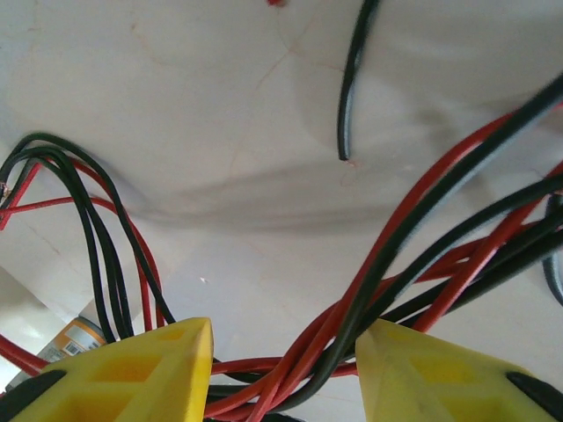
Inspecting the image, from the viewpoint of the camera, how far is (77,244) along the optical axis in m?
0.251

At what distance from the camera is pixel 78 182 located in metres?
0.168

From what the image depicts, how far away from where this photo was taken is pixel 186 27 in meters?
0.098

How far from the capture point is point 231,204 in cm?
14.0

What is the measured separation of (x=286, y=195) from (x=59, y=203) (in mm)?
164

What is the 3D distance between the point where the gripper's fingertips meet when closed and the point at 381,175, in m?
0.053

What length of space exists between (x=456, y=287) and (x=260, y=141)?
0.231ft

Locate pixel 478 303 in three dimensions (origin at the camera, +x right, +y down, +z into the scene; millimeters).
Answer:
(67, 31, 116)

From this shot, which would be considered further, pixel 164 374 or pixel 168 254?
pixel 168 254

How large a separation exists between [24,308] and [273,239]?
0.513 meters

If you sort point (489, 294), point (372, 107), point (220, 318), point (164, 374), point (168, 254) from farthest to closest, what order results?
1. point (220, 318)
2. point (168, 254)
3. point (489, 294)
4. point (372, 107)
5. point (164, 374)

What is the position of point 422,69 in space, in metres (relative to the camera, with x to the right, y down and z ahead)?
(0.033, -0.032, 0.079)

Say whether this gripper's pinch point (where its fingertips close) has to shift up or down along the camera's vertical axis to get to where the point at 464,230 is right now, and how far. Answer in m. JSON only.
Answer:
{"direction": "up", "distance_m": 0.029}

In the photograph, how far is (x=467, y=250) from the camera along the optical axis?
85mm

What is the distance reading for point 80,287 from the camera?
0.319 metres

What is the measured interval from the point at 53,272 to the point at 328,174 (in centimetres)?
32.7

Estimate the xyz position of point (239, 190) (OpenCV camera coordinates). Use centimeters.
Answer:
(-1.5, -0.8, 13.3)

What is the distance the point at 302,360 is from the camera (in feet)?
0.289

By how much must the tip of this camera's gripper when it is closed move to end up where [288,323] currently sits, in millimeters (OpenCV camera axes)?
(4, 26, 90)

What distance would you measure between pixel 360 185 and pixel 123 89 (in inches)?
3.62

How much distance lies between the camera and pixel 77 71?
0.130 metres

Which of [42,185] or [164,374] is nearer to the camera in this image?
[164,374]

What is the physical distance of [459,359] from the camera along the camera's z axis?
0.228 feet

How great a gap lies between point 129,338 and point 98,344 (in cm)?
36.8

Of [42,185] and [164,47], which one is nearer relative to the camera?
[164,47]

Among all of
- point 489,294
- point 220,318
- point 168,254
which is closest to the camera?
point 489,294

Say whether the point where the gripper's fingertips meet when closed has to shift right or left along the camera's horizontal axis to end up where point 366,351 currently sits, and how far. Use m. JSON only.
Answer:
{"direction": "right", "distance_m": 0.020}
